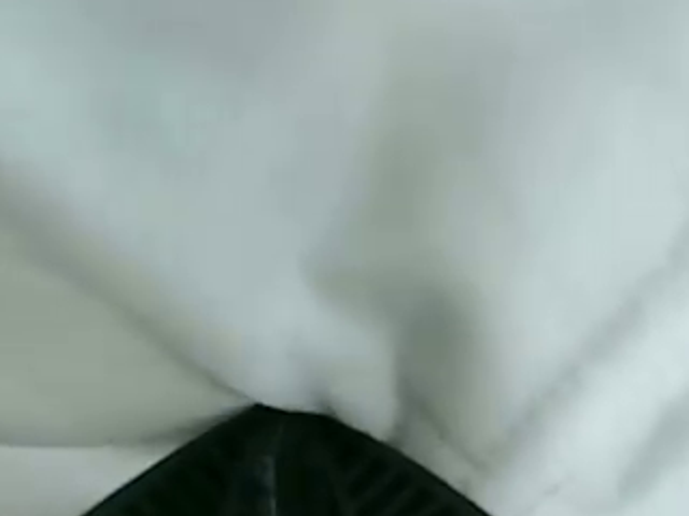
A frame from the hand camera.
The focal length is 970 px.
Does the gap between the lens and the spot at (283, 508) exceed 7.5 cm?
yes
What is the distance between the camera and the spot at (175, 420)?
about 12.3 cm
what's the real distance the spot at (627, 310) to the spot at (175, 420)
about 5.8 cm
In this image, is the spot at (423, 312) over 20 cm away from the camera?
no
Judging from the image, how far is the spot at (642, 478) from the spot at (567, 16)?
about 5.9 cm
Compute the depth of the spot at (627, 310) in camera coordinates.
about 11.5 cm
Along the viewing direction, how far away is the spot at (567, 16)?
about 10.4 cm
